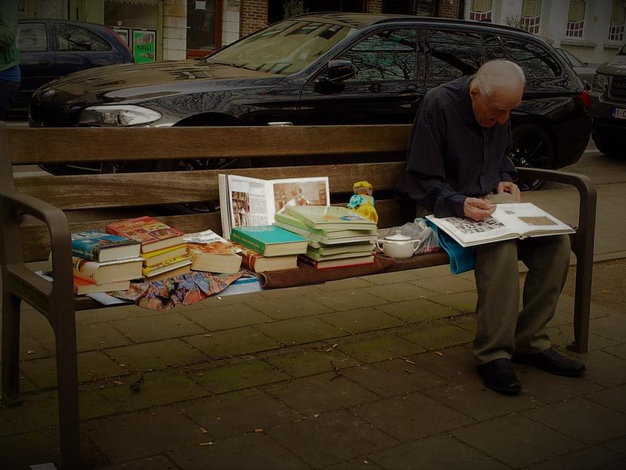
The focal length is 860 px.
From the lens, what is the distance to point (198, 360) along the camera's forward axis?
13.6 feet

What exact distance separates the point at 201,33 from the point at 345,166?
19.2 metres

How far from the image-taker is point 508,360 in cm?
403

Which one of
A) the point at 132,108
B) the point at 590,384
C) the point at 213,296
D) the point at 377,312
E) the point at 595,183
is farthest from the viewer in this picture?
the point at 595,183

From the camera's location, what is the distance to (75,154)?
366 cm

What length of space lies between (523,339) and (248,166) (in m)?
2.43

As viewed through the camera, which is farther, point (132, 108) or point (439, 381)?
point (132, 108)

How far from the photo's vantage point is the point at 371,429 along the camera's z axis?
349 cm

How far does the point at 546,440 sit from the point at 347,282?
2363 mm

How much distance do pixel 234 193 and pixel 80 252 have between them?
0.97m

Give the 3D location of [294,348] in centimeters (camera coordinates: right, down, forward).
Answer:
(-9, 58, 438)

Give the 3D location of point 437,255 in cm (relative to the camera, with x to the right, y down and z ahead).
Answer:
(62, 10, 423)

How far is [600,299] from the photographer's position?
5581 mm

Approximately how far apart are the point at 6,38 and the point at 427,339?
3532 millimetres

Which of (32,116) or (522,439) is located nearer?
(522,439)

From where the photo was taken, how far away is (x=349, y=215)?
3.98m

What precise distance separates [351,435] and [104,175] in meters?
1.55

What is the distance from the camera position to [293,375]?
4020 mm

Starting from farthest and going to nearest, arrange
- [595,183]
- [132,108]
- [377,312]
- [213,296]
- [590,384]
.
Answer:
[595,183], [132,108], [377,312], [590,384], [213,296]

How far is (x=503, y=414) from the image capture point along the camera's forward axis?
3707mm

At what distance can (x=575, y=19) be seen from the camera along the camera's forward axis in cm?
3071

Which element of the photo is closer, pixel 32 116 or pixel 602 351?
pixel 602 351

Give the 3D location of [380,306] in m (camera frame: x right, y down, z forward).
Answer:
(0.41, 0.43, 5.16)
